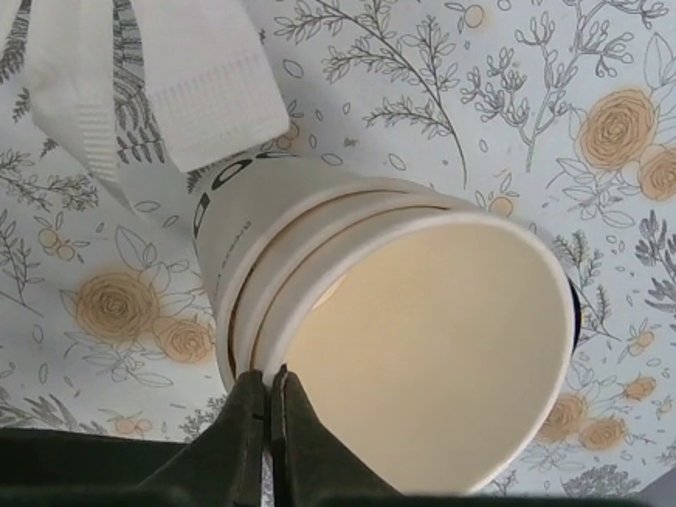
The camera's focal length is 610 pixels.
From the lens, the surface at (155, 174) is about 27.8cm away.
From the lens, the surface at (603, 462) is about 42.3cm away.
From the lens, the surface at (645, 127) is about 32.2cm away.
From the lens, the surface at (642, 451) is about 42.6cm away.
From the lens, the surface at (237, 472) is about 8.2cm away.
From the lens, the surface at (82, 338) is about 30.4cm away.
